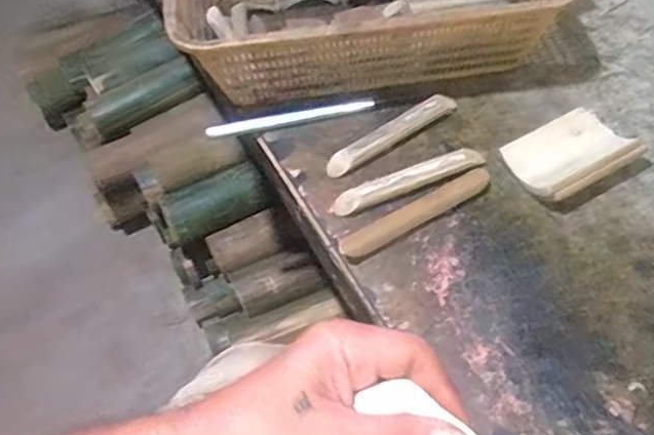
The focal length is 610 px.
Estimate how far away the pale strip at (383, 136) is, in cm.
60.8
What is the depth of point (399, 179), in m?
0.567
